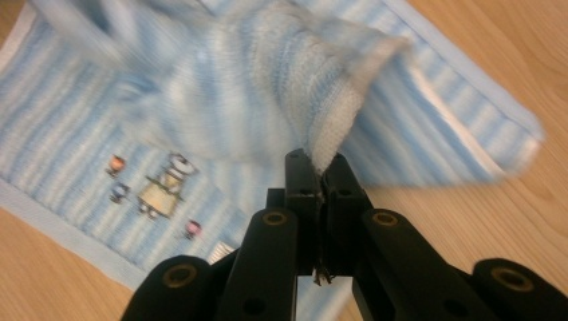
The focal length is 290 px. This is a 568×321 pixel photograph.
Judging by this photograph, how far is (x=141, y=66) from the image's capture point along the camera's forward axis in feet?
0.568

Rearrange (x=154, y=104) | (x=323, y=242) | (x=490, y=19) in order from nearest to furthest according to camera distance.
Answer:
(x=323, y=242) < (x=154, y=104) < (x=490, y=19)

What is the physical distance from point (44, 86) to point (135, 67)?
0.211 ft

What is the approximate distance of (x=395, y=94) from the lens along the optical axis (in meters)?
0.187

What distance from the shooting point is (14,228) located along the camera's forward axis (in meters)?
0.176

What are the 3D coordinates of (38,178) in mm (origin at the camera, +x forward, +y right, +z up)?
(179, -152, -11)

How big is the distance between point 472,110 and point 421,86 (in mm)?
42

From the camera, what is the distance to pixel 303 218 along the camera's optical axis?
3.16 inches

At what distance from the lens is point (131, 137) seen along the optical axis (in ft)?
0.597

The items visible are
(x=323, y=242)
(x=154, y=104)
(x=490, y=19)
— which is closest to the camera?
(x=323, y=242)

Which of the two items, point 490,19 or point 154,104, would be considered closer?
point 154,104

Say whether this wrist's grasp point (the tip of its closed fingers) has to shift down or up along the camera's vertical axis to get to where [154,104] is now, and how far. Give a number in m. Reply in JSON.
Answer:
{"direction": "up", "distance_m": 0.040}

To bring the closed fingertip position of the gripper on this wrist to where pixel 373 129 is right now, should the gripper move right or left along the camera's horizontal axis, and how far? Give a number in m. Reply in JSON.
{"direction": "right", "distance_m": 0.049}

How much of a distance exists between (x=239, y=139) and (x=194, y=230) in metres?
0.064

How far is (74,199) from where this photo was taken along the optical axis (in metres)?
0.179

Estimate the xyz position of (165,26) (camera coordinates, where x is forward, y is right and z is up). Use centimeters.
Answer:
(16.5, -6.7, 7.7)

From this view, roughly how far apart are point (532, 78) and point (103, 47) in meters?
0.278

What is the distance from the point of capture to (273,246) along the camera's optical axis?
2.48 inches

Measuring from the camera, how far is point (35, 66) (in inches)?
7.27

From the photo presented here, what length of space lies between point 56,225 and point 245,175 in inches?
4.71

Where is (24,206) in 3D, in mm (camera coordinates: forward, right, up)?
(177, -159, -29)

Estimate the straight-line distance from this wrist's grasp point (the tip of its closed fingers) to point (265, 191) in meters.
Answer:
0.069

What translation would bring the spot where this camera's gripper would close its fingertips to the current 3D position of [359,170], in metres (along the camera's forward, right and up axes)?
(0.075, 0.040, 0.000)

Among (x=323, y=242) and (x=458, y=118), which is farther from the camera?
(x=458, y=118)

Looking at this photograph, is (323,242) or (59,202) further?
(59,202)

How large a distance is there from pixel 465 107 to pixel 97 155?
0.242 m

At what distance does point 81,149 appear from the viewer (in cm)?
18.1
